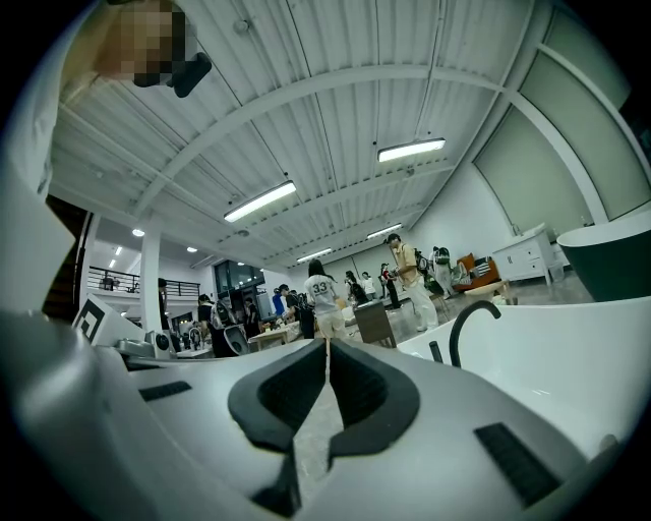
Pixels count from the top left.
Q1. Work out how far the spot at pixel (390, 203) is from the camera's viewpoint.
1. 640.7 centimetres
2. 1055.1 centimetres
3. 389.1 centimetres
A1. 3

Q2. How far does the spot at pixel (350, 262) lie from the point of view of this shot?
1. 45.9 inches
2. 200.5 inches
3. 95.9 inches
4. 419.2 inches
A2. 2

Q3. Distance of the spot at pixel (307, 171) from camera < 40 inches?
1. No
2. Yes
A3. 1

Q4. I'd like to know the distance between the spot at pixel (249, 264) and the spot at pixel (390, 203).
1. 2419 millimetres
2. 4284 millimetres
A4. 2

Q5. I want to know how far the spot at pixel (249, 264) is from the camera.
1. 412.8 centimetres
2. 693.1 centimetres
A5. 1

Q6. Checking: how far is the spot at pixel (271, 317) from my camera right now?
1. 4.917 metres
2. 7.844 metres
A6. 1

